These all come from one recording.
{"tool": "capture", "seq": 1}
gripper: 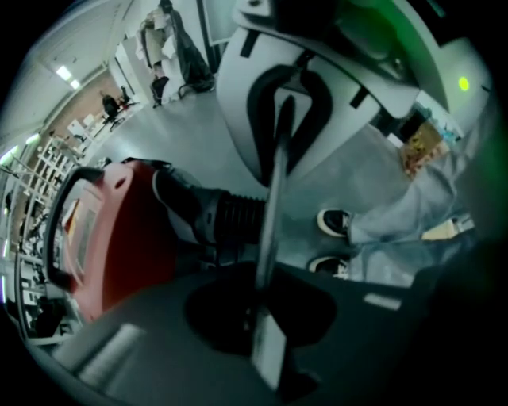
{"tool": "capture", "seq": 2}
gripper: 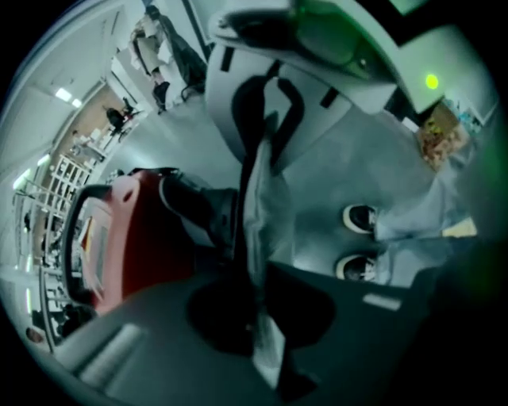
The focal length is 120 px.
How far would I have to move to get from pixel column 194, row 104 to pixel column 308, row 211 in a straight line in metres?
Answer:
1.631 meters.
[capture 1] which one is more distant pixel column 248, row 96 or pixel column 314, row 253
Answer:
Pixel column 314, row 253.
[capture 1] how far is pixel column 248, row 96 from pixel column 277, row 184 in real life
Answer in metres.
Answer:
0.050 meters.
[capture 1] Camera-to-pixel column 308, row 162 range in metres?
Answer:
0.068 meters.
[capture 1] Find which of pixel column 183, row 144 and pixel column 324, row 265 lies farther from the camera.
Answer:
Pixel column 183, row 144.
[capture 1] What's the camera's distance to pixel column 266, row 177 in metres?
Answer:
0.087 meters.
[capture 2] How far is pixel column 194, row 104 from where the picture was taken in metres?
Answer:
1.072 meters.
